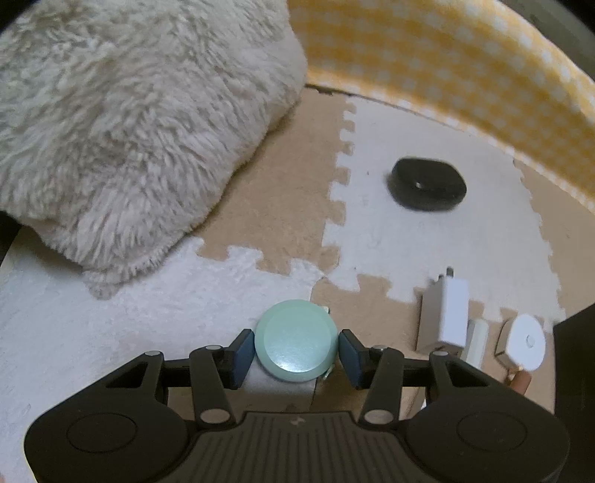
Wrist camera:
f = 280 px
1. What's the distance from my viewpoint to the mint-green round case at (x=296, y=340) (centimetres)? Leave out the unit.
15.7
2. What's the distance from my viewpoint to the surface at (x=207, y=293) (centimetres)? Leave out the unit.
18.5
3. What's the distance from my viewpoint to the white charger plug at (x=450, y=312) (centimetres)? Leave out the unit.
15.7
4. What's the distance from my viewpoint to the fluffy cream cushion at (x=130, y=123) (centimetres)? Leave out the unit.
11.6
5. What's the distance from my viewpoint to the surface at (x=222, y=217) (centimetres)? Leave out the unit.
21.5
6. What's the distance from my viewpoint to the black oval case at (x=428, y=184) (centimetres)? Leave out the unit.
21.8
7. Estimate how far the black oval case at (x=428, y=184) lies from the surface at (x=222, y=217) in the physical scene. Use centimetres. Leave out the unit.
17.9
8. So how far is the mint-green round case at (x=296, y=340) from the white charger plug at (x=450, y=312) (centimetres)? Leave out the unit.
10.0
